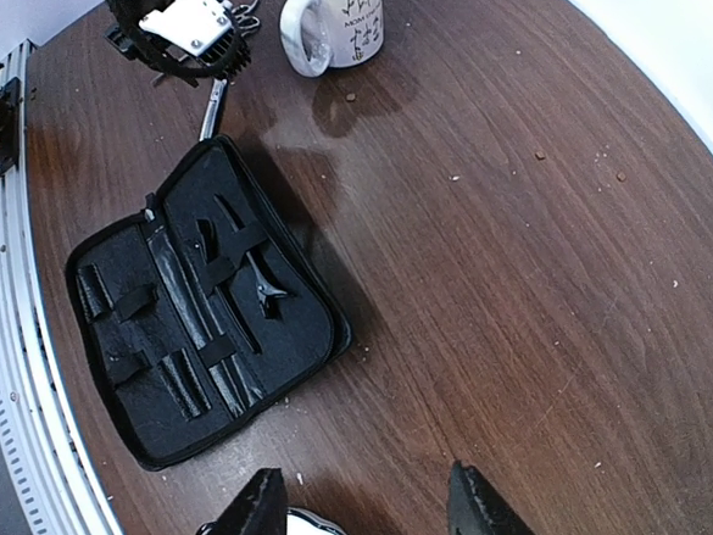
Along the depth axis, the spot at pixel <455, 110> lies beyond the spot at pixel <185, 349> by 0.050 meters.
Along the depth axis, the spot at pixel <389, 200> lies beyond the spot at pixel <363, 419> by 0.047 meters.
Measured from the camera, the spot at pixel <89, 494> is 0.290 meters away.
